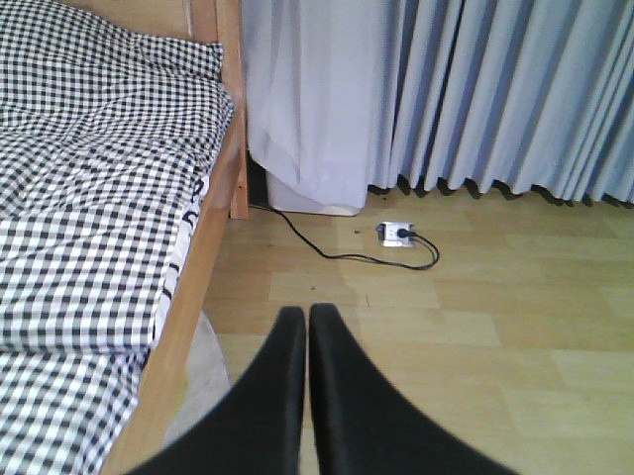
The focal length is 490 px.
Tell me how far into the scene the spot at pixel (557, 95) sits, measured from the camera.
65 inches from the camera.

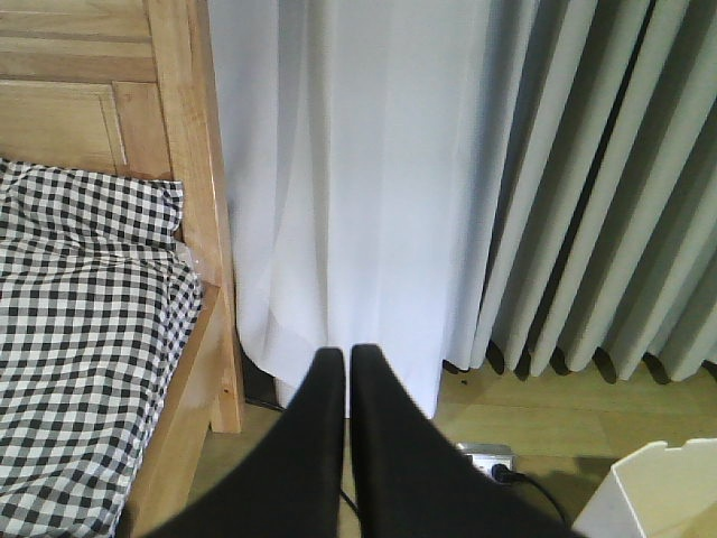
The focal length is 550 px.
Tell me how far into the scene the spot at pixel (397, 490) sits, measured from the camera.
3 inches from the camera.

